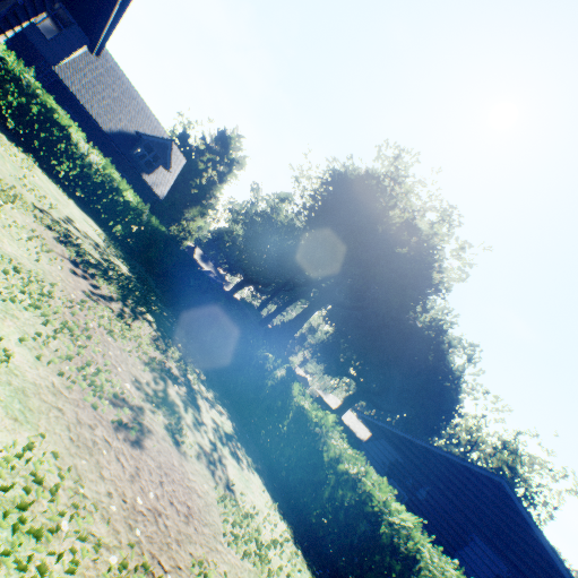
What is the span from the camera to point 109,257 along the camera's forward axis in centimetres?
1351

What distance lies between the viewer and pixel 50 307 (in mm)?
6245

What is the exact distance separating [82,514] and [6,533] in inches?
34.8

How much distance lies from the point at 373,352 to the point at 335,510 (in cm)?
4525

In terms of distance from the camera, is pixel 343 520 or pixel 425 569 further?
pixel 343 520

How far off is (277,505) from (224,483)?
2.44 metres

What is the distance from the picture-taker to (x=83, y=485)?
3.89 metres

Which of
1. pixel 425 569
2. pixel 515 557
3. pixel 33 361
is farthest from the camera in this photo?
pixel 515 557

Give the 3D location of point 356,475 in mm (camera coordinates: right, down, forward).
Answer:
(1790, 4985, 9768)

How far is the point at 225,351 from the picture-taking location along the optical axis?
15.3 meters

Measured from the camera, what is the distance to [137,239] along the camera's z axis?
19.7 meters

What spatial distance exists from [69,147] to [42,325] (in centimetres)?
1608

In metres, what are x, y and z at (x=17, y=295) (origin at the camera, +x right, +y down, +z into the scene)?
(-4.38, 0.11, 5.61)

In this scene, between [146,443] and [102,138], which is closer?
[146,443]

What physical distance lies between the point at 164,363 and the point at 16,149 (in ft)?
37.5

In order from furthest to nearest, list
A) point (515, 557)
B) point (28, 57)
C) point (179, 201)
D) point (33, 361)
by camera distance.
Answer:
point (179, 201), point (28, 57), point (515, 557), point (33, 361)

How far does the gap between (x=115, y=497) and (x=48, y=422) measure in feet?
3.94

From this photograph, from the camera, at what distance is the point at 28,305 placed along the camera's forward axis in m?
5.61

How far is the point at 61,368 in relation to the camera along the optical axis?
5194 millimetres

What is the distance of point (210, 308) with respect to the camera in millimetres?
18056

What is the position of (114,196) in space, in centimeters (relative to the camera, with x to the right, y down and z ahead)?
(-911, -484, 1843)

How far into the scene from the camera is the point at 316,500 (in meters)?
9.59

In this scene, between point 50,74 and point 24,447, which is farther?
point 50,74
